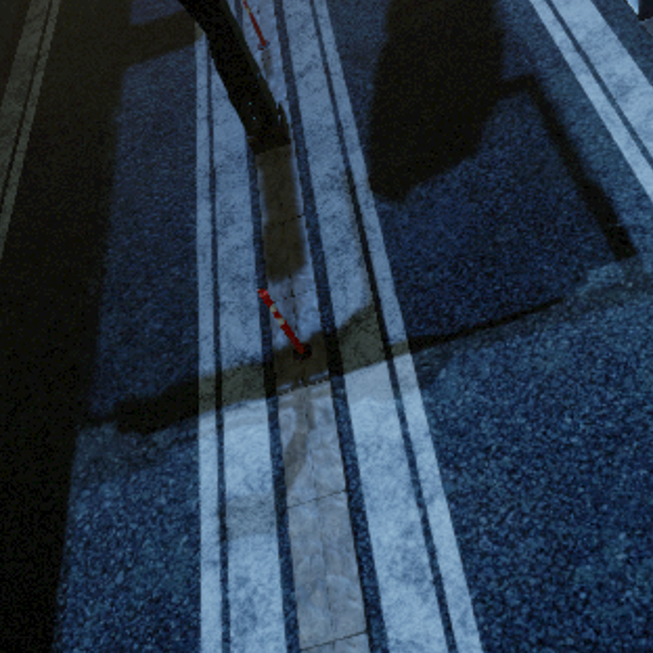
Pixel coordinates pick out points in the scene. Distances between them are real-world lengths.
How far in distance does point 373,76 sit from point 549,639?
779cm

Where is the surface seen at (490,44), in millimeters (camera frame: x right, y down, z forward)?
(2272, -3773, 9263)

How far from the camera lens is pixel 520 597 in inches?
186

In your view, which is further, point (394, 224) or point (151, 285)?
point (151, 285)

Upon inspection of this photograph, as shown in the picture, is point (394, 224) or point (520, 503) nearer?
point (520, 503)

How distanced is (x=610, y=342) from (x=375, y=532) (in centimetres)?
272

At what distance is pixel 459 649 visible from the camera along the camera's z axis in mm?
4673

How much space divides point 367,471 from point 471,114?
4924 mm

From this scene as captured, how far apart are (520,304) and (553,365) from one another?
0.81 meters

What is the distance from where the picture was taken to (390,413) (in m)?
6.19

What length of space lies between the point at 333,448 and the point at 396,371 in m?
0.98

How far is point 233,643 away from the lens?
5373 millimetres

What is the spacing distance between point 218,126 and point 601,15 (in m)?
5.44

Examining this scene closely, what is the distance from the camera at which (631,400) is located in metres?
5.37

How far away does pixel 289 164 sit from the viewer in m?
9.07

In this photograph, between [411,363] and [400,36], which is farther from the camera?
[400,36]

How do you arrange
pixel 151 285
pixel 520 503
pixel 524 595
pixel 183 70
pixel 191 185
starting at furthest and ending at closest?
pixel 183 70, pixel 191 185, pixel 151 285, pixel 520 503, pixel 524 595

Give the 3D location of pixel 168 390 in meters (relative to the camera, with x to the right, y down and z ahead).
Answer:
(-1.60, 0.71, 7.38)

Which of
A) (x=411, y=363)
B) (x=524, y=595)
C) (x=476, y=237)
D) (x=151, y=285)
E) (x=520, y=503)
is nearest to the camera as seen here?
(x=524, y=595)

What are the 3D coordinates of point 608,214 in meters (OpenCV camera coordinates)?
(2.93, -1.16, 6.73)

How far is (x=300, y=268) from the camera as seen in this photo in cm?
780

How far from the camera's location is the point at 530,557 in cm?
489

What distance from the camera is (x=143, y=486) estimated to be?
22.0ft
